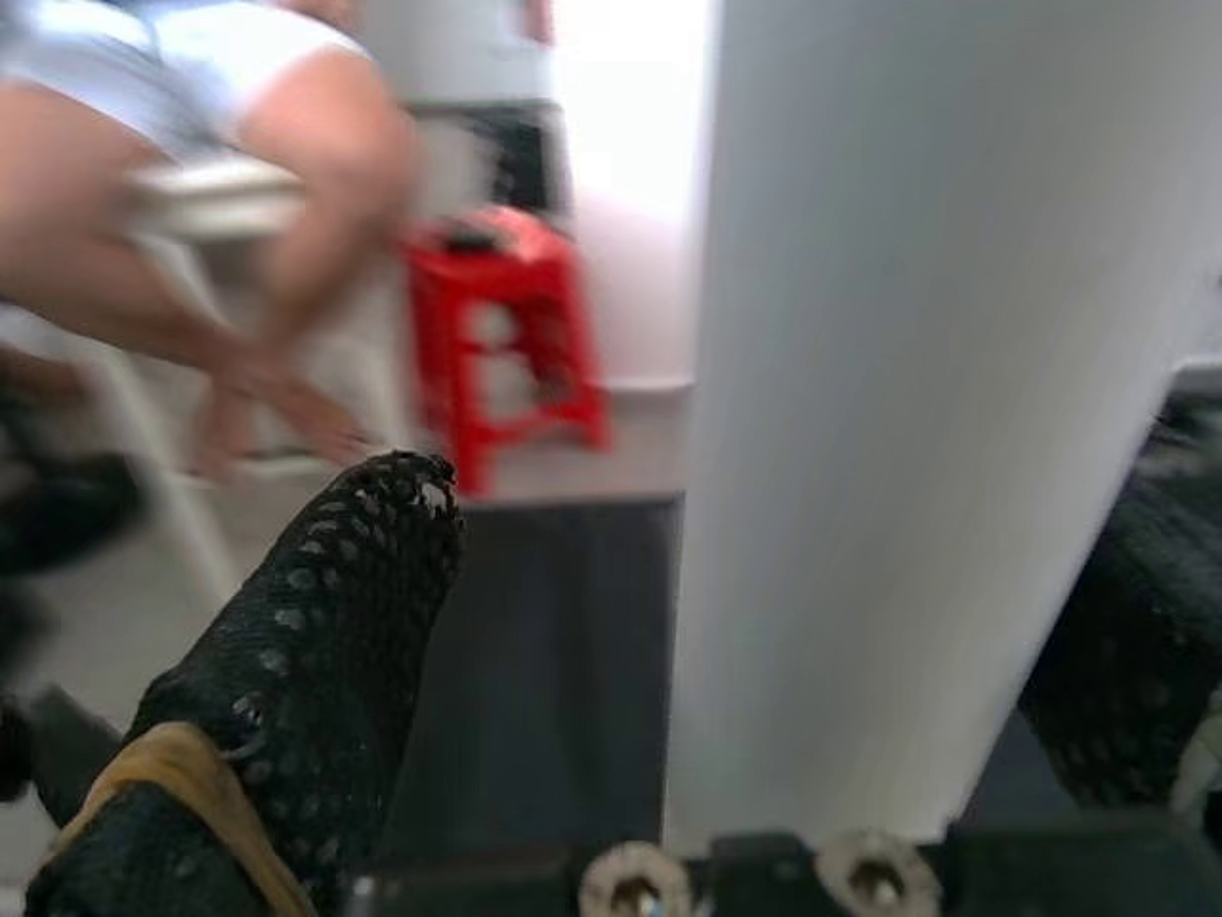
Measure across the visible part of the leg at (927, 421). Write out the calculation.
Real span ≈ 3.5 cm
Edge pixels: (693, 404), (1141, 438)
Apparent span = √((1141 − 693)² + (438 − 404)²) = 449 px
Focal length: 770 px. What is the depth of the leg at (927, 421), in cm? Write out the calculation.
Distance from the camera = focal length × real span / apparent span = 770 × 3.5 / 449 = 6.0 cm
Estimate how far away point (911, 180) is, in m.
0.052
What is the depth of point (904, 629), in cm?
6.2
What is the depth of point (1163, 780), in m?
0.063
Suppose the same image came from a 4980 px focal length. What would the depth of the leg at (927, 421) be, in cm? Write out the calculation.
Distance from the camera = focal length × real span / apparent span = 4980 × 3.5 / 449 = 38.8 cm
